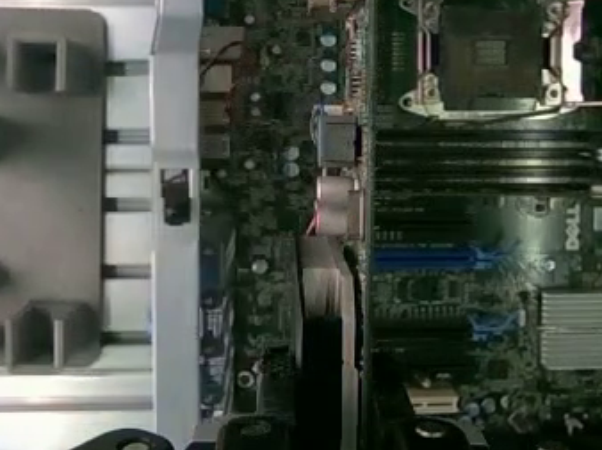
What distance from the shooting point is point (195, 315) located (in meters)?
0.249

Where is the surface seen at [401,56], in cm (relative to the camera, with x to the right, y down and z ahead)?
(5.6, -9.5, 38.7)

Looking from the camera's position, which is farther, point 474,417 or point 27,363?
point 474,417

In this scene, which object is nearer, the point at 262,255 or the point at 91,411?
the point at 262,255

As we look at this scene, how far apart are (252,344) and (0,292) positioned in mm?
150

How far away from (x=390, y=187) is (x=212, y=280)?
0.145m

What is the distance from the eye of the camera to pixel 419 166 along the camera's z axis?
395mm

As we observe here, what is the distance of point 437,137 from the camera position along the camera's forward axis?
393mm

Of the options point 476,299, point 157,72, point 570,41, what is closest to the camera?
point 157,72

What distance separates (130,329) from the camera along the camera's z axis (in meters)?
0.423

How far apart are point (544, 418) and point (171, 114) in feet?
0.985

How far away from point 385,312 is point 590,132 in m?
0.156

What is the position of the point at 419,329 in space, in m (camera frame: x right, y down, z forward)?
(0.068, 0.060, 0.410)

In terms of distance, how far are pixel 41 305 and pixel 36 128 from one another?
102 mm

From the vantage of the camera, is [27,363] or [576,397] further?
[576,397]

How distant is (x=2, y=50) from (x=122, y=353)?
19.0 centimetres

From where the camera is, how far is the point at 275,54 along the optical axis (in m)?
0.382

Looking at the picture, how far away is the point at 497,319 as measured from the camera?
410mm

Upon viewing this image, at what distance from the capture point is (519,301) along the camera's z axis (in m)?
0.409

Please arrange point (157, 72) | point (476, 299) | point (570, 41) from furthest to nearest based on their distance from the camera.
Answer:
point (476, 299), point (570, 41), point (157, 72)

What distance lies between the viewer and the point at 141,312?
422 mm

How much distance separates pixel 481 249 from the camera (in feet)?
1.304

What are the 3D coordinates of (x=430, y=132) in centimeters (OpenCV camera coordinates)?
(7.3, -5.3, 39.3)
